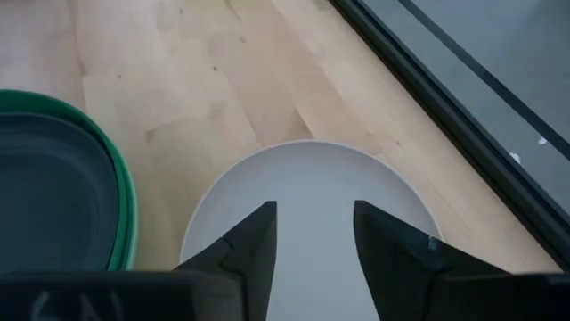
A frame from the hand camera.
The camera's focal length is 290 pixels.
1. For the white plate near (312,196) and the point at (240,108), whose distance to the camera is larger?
point at (240,108)
